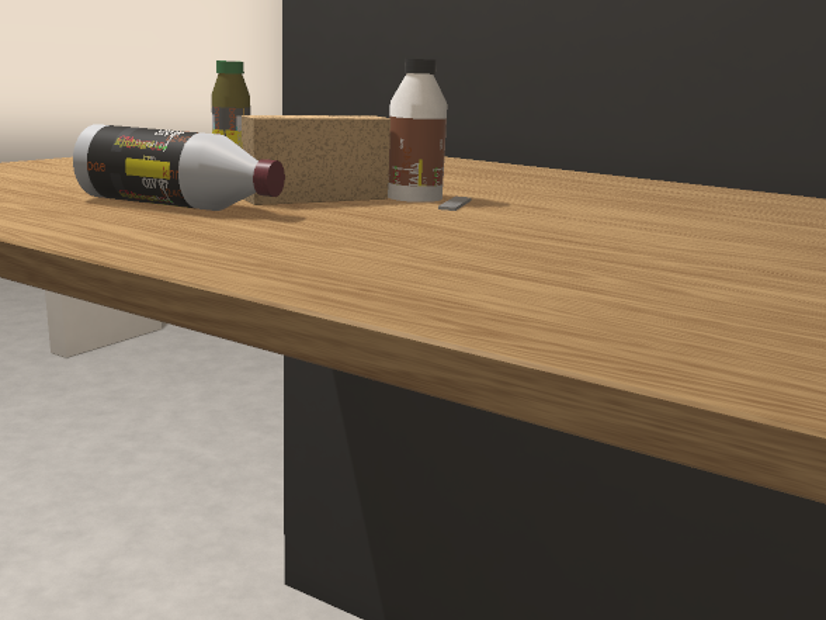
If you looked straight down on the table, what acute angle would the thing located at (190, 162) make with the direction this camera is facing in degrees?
70 degrees.
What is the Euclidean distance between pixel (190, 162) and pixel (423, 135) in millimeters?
227 mm.
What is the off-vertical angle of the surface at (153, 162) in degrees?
15 degrees.
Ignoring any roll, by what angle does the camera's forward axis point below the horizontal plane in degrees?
16 degrees.
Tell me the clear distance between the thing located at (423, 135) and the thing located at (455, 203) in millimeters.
12 mm.
